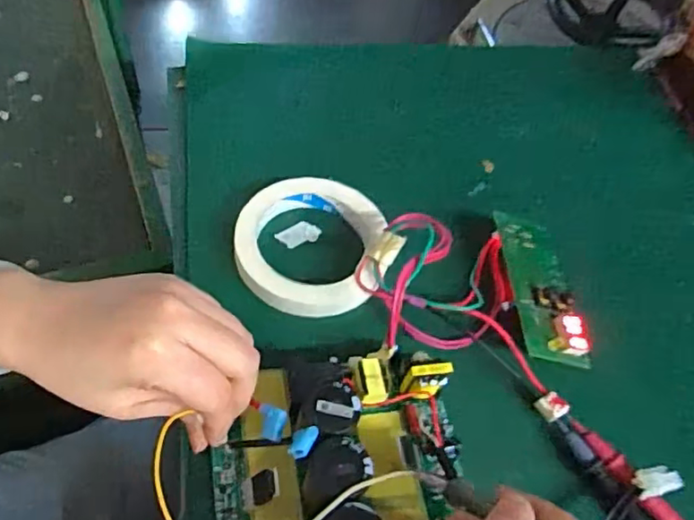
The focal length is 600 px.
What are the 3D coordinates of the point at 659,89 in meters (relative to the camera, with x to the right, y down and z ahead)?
(0.253, -0.138, 0.564)

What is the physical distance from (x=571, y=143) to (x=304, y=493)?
39.7cm

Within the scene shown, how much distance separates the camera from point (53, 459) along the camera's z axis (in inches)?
19.71

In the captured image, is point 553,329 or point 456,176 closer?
point 553,329

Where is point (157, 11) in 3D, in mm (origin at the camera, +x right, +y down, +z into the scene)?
(-583, -754, 1830)

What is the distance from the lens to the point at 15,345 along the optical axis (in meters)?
0.27

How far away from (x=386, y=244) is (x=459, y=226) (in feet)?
0.32

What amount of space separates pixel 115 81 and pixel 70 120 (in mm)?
65

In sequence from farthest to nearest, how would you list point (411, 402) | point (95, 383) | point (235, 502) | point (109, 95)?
point (109, 95), point (411, 402), point (235, 502), point (95, 383)

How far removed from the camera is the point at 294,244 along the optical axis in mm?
423

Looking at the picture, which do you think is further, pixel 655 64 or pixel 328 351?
pixel 655 64

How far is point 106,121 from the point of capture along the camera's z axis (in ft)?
2.04

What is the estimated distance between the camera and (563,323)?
1.288 feet

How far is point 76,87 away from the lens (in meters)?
0.64

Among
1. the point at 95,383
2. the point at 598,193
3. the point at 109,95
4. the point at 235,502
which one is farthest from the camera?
the point at 109,95

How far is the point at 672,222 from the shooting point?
1.721 ft

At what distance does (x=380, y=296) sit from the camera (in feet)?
1.29

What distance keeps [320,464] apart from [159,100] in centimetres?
137.8

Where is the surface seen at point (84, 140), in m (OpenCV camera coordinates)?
(-0.276, -0.126, 0.608)

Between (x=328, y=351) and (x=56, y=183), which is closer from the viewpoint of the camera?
(x=328, y=351)

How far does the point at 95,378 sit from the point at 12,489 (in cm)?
29.4

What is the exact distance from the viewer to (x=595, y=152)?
0.56 metres

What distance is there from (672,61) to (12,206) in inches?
23.40
